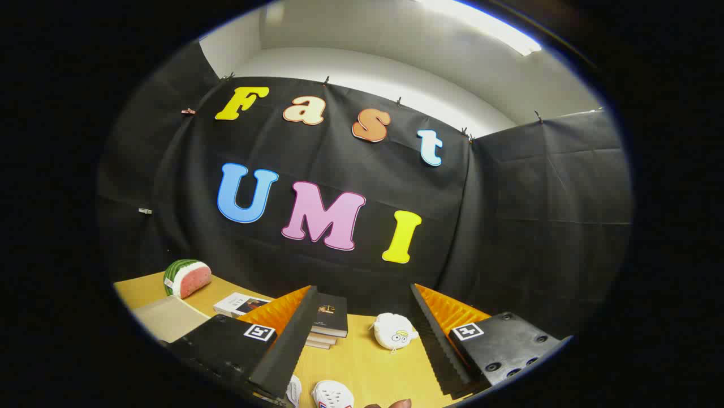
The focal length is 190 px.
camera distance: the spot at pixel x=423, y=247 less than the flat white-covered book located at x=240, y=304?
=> no
